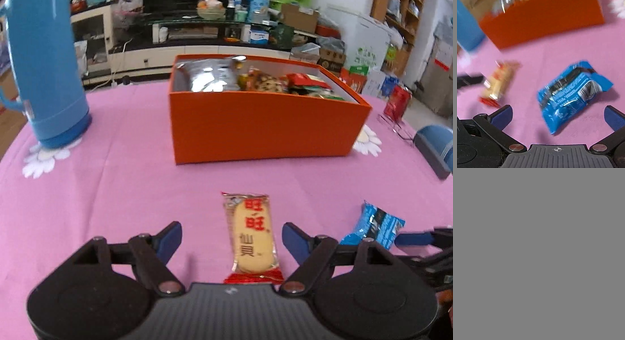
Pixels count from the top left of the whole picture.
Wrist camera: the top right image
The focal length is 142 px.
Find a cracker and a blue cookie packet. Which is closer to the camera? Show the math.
Cracker: pixel (499, 83), depth ~ 24.5 cm
Blue cookie packet: pixel (572, 93), depth ~ 16.0 cm
Comparison: 16.0 < 24.5
Closer: blue cookie packet
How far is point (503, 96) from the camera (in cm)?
25.4
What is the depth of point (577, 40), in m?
0.26
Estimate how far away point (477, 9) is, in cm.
126.6
